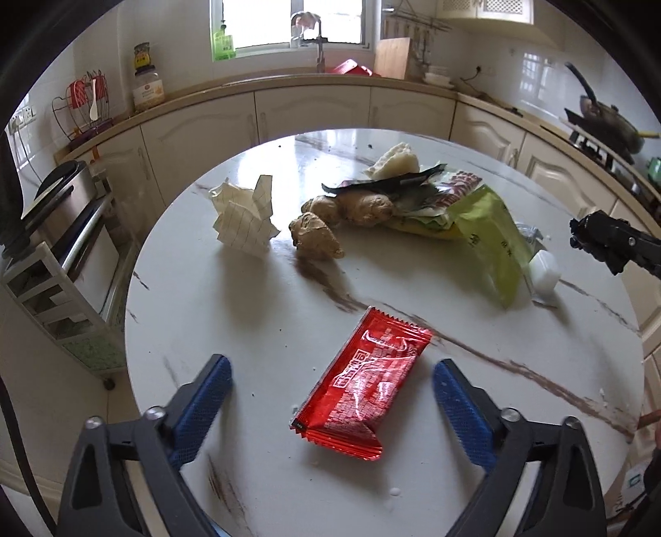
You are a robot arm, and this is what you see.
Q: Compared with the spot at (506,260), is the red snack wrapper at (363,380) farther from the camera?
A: No
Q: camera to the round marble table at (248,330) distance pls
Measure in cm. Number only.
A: 13.4
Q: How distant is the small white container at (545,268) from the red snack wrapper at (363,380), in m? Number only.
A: 0.160
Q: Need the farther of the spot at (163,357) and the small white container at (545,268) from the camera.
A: small white container at (545,268)
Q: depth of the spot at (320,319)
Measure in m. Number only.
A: 0.140
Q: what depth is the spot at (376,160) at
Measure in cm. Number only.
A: 29.9
